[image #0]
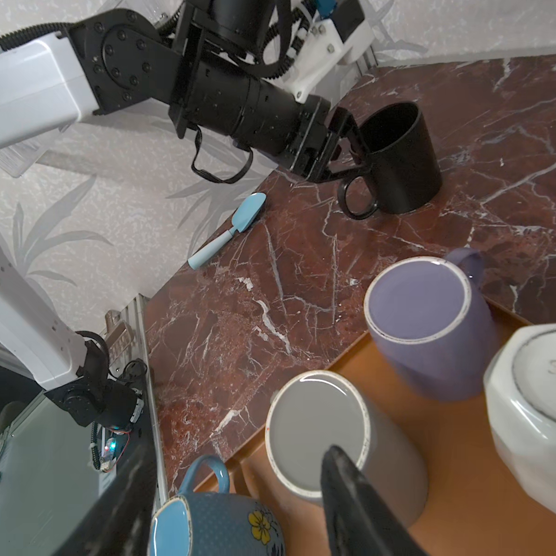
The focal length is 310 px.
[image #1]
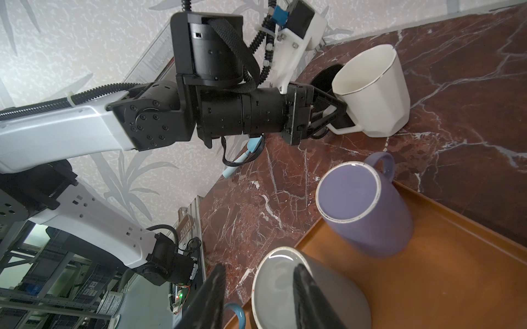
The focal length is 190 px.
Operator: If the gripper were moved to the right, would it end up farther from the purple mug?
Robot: No.
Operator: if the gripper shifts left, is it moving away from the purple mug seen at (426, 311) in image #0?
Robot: Yes.
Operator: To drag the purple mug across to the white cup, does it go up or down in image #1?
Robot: Up.
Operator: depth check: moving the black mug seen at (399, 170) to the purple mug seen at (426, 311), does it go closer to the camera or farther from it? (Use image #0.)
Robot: Closer.
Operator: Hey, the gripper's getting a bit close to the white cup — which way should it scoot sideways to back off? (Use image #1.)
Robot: Left.
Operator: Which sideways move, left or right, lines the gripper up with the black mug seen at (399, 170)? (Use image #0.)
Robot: Right.
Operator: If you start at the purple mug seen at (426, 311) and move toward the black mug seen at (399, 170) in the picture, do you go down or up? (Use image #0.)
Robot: Up.
